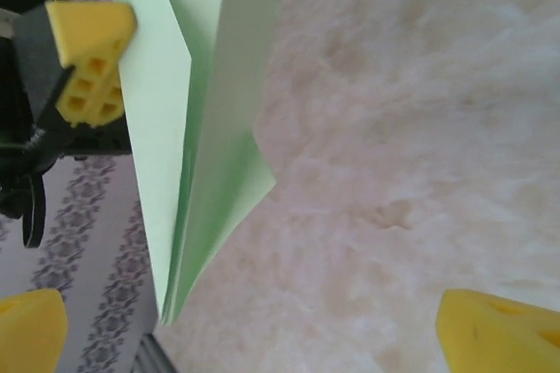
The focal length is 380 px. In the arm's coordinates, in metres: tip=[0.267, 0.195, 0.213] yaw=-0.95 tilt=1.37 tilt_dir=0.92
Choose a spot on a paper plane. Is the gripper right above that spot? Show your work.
Paper plane: at (197, 92)
Where the gripper would land: below the image
Gap right in the image ≈ -0.013 m
Gap up in the image ≈ 0.089 m
Image right, in the arm's axes = (cos(yaw), sin(yaw)) = (cos(-0.95), sin(-0.95)) = (0.582, -0.813)
Image up, in the arm's axes = (-sin(yaw), cos(yaw)) = (0.813, 0.582)
Move = gap right · image right + gap up · image up = -0.013 · (0.582, -0.813) + 0.089 · (0.813, 0.582) = (0.065, 0.062) m
Target = tip + move = (0.267, 0.195) + (0.065, 0.062) = (0.332, 0.257) m
Length of the move = √(0.065² + 0.062²) = 0.090 m
Lined up (within 0.02 m)? 0.090 ≥ 0.02, so no
